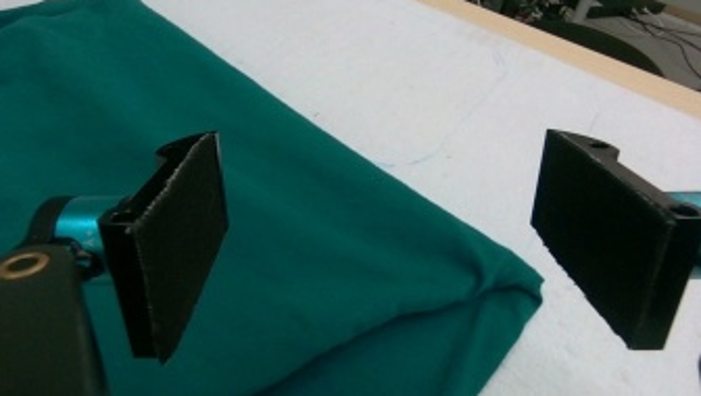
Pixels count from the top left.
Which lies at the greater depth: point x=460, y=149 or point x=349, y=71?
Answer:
point x=349, y=71
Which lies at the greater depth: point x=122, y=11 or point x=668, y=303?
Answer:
point x=122, y=11
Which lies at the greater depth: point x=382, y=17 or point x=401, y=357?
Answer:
point x=382, y=17
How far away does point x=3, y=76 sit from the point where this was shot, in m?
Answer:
0.275
